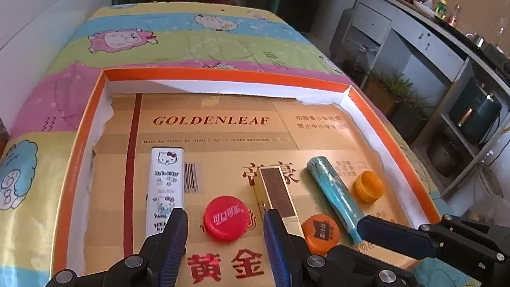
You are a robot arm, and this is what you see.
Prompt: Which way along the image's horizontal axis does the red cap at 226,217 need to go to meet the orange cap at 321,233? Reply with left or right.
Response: right

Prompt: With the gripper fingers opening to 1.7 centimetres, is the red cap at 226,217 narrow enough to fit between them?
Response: nope

